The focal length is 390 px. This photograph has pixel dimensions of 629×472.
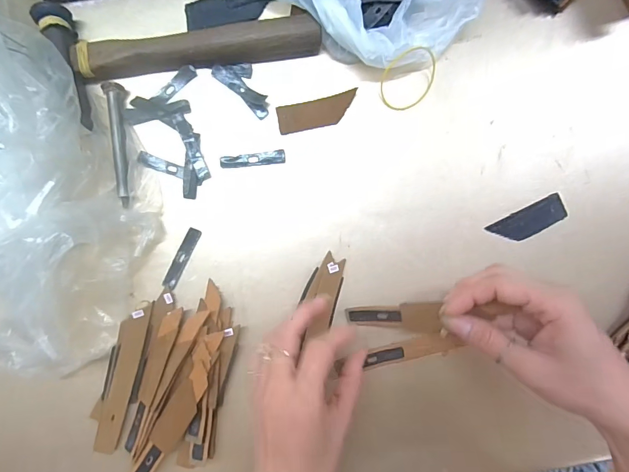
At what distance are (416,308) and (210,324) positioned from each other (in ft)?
0.53

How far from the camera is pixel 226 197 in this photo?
0.33m

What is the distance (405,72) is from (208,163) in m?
0.18

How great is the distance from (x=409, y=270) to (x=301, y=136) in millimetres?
143

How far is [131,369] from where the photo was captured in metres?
0.31

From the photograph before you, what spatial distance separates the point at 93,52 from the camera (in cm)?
30.0

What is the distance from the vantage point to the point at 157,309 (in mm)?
313

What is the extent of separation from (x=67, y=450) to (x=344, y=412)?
234mm

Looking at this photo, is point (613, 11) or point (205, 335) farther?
point (613, 11)

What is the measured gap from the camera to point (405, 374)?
32.8 cm

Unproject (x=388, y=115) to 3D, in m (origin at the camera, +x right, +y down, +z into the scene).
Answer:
(0.060, -0.098, 0.331)

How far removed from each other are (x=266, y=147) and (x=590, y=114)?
0.885ft

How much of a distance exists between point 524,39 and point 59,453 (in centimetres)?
51.6

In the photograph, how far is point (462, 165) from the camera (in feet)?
1.09

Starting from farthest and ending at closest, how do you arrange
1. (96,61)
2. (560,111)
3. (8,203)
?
(560,111) > (96,61) > (8,203)

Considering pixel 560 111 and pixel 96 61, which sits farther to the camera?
pixel 560 111

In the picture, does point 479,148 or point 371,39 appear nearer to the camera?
point 371,39

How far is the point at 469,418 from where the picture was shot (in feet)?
1.08

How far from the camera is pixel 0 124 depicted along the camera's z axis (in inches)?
9.87

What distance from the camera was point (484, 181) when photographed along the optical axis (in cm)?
33.4

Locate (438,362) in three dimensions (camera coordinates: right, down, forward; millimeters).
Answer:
(105, 108, 332)

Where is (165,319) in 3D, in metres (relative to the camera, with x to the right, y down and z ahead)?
(-0.121, 0.068, 0.313)

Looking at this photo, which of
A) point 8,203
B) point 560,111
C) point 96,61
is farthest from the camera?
point 560,111
